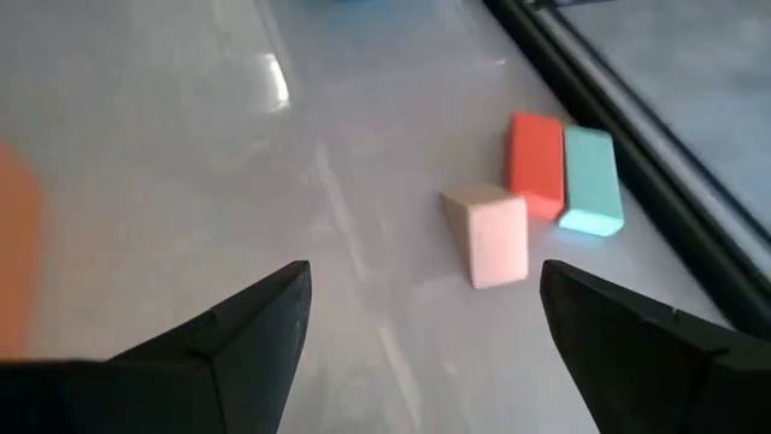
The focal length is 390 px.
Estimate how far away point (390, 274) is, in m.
0.191
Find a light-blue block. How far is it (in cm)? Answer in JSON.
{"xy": [593, 216], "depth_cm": 20.1}
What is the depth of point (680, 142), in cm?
143.3
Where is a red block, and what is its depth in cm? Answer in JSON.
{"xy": [536, 150], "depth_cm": 22.0}
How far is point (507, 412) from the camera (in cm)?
16.3
